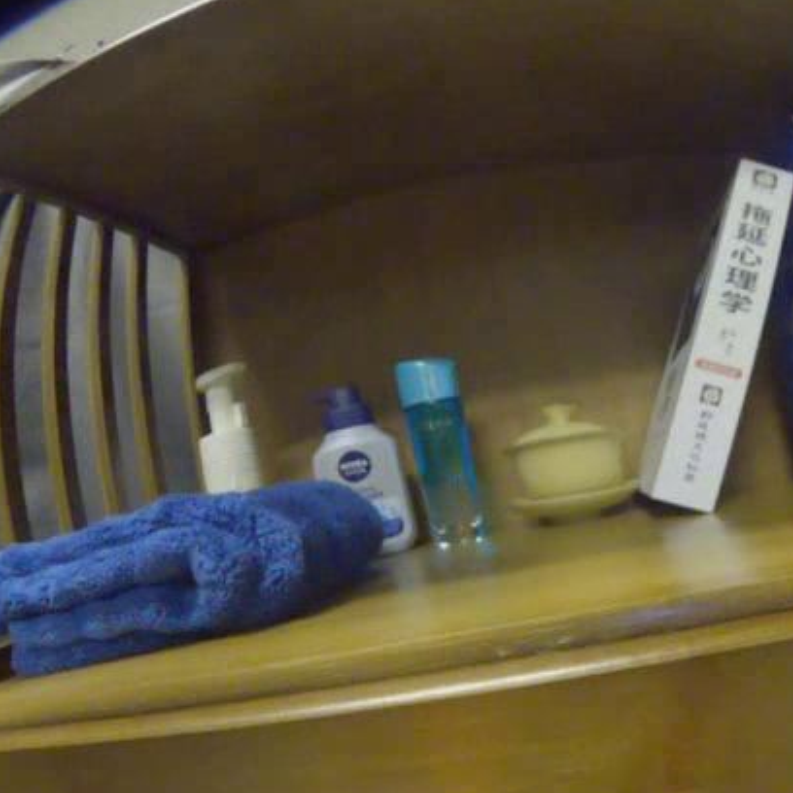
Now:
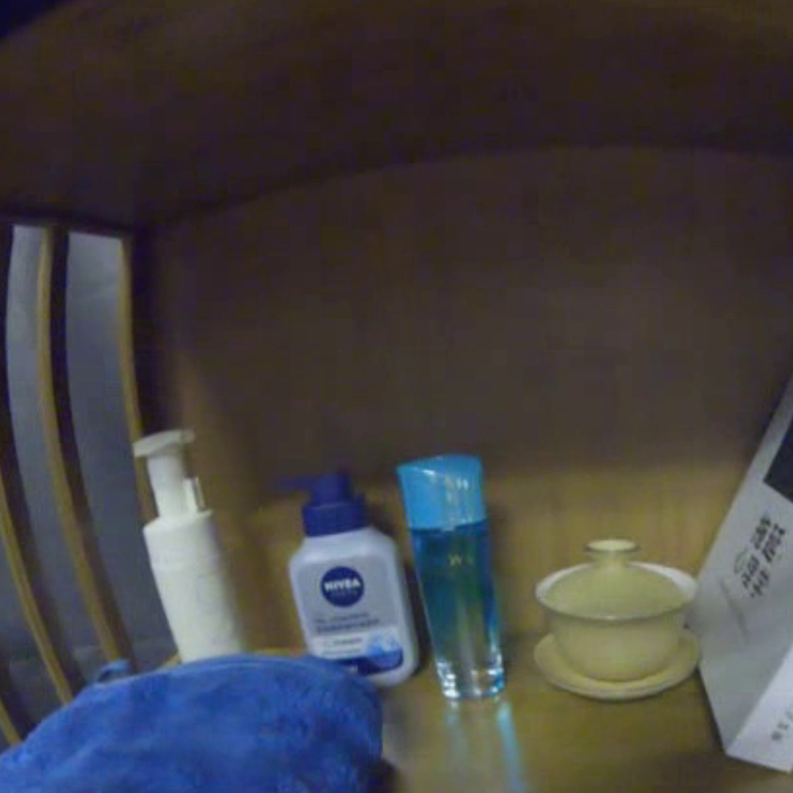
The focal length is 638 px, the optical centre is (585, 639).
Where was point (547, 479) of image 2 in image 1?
[513, 394]
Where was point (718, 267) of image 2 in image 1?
[616, 237]
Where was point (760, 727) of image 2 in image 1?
[673, 471]
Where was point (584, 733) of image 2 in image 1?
[546, 531]
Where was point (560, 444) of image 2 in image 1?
[518, 370]
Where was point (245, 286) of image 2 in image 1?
[277, 286]
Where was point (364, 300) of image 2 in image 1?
[366, 287]
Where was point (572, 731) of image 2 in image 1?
[537, 532]
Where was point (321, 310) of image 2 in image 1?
[335, 297]
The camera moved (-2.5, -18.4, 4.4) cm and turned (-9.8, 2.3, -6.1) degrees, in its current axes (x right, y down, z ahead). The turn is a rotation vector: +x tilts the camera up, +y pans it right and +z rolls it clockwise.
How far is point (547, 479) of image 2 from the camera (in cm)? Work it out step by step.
In image 1: (513, 394)
Lens distortion: too large to triangulate
Estimated depth ≈ 36.6 cm
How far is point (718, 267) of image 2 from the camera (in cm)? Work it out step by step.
In image 1: (616, 237)
Lens distortion: too large to triangulate
Estimated depth ≈ 30.3 cm
